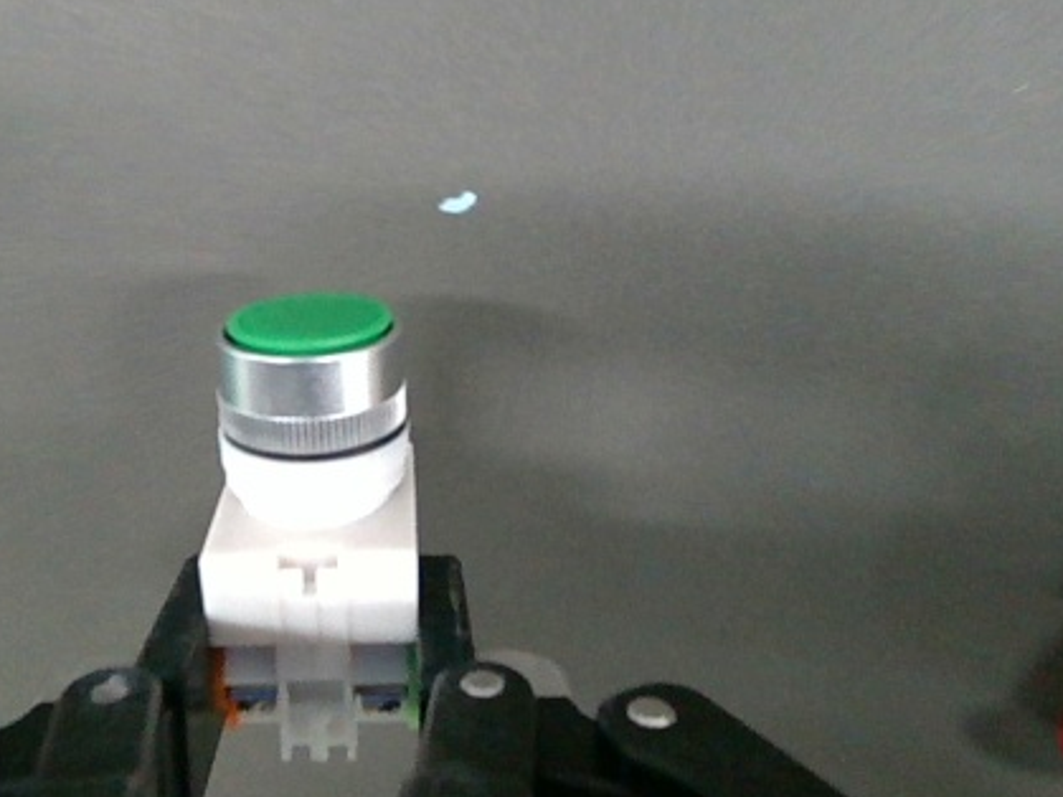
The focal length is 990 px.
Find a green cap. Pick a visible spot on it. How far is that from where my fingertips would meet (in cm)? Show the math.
Where the fingertips would meet: at (324, 656), depth: about 16.4 cm
Green cap: at (323, 323), depth: about 14.9 cm
Forward = object depth - fingertip depth = 14.9 - 16.4 = -1.5 cm
Right of the fingertips: about 0.1 cm
Down from the fingertips: about -5.6 cm
Total distance = sqrt(forward^2 + right^2 + down^2) = sqrt((-1.5)^2 + 0.1^2 + (-5.6)^2) = 5.8 cm
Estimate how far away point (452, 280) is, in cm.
19.7
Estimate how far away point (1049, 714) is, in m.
0.21
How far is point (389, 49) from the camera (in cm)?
18.6
